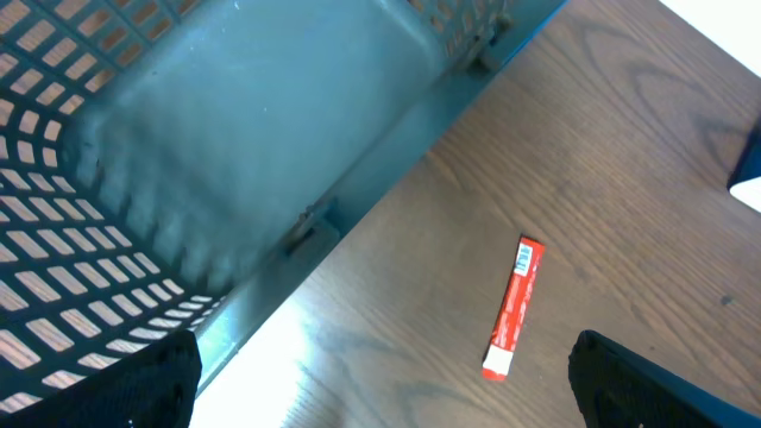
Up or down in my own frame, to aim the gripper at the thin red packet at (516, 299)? down
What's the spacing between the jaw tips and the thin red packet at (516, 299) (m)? 0.371 m
